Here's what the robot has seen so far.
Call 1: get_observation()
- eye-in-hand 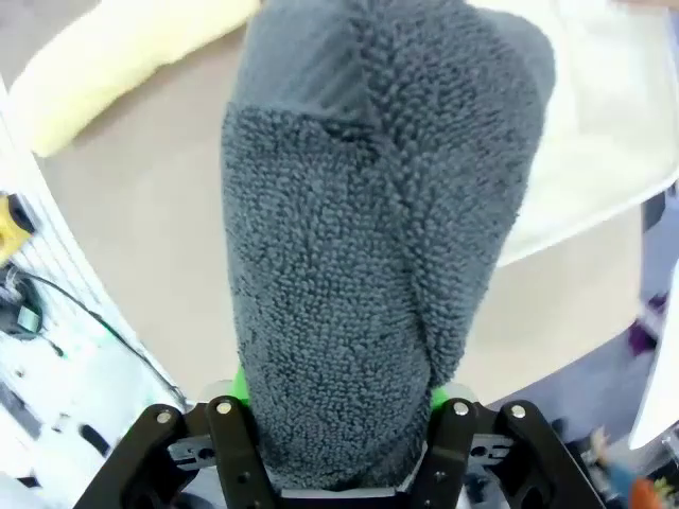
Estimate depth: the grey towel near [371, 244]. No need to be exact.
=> approx. 7 cm
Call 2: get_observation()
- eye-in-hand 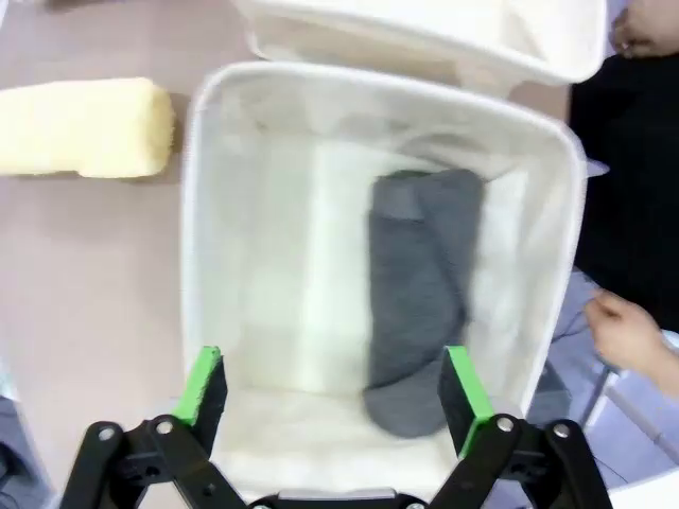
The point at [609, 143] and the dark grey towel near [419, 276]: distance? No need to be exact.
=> approx. 32 cm
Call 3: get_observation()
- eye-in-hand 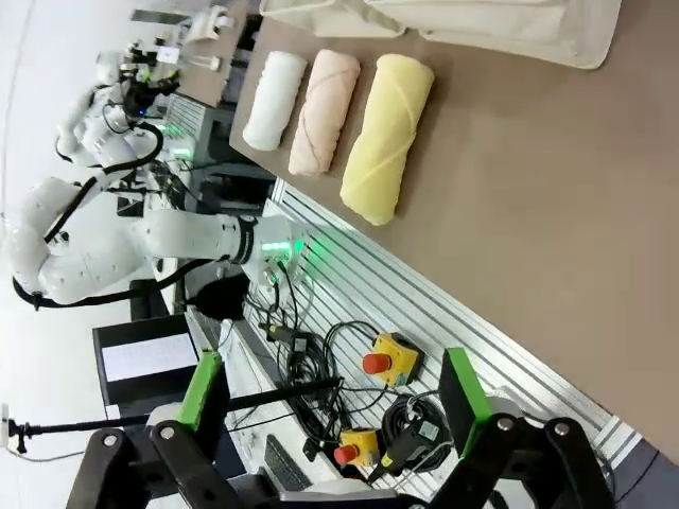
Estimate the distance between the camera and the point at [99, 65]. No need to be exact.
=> approx. 135 cm
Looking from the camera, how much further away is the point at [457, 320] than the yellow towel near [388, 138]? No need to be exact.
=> approx. 17 cm
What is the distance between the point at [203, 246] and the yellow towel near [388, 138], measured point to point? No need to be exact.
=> approx. 58 cm
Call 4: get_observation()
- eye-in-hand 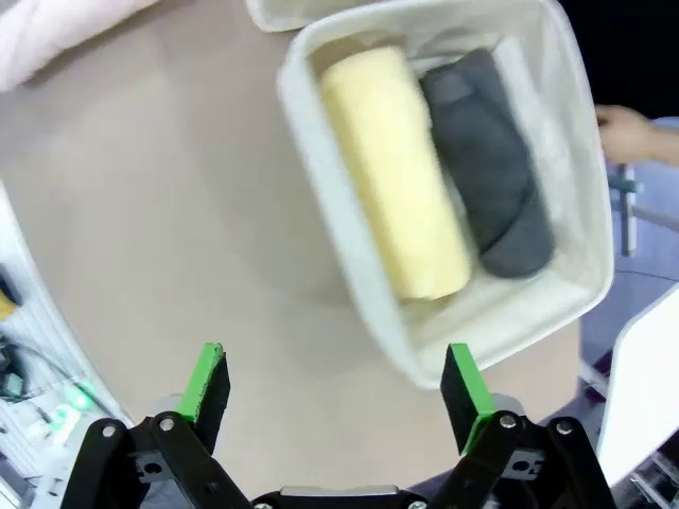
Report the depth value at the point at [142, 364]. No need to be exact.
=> approx. 36 cm
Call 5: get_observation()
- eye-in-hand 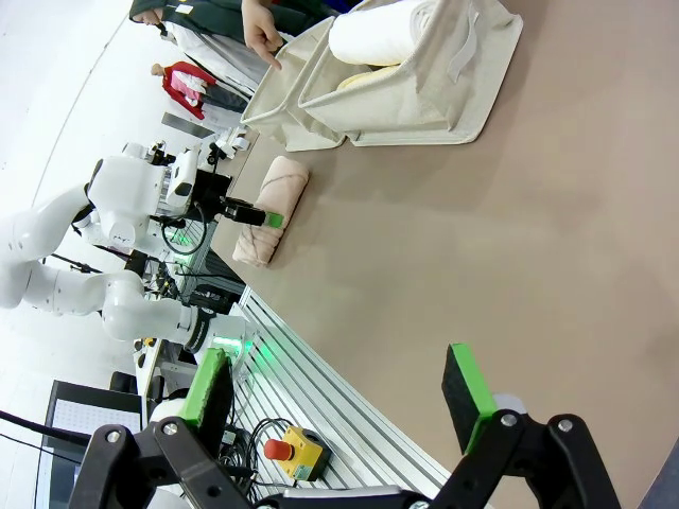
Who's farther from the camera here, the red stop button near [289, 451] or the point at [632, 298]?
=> the red stop button near [289, 451]
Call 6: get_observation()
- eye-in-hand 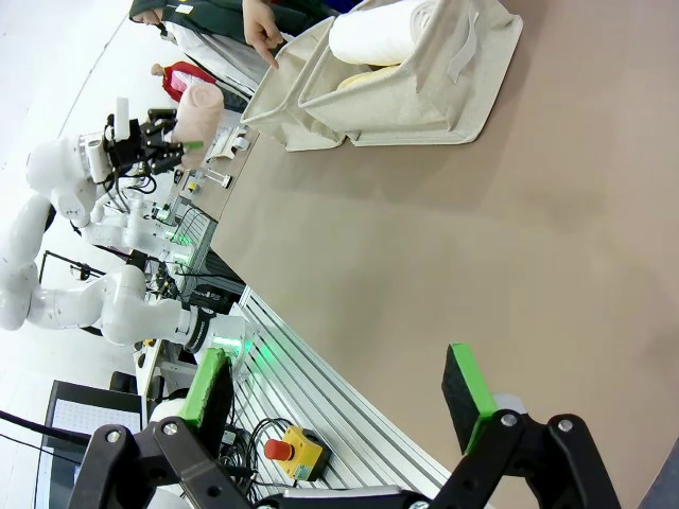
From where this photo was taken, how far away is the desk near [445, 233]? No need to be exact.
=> approx. 40 cm
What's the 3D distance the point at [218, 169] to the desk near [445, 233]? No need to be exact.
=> approx. 206 cm
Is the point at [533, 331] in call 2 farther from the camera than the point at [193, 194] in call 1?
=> no
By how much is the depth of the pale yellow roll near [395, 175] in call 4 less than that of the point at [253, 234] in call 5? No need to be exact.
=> 41 cm
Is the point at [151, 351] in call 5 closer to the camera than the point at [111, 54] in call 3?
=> no
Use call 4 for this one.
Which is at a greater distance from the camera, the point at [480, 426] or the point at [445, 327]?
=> the point at [445, 327]
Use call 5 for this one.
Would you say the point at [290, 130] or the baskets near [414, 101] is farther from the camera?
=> the point at [290, 130]
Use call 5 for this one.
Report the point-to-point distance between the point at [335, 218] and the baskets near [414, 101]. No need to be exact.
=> approx. 26 cm
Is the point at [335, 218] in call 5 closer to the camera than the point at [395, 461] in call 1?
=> no
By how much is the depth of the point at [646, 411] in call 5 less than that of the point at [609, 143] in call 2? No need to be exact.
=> 17 cm
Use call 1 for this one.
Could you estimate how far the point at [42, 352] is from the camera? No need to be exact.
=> approx. 52 cm
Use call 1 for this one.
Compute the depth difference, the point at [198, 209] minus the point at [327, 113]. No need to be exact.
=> approx. 25 cm
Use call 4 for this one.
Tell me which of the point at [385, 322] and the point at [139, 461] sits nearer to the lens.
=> the point at [139, 461]
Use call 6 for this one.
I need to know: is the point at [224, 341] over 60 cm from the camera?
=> yes
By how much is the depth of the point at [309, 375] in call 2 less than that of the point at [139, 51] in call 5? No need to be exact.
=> 320 cm
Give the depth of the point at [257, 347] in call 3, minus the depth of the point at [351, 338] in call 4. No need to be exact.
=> 81 cm
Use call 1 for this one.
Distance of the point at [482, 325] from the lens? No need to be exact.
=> approx. 39 cm
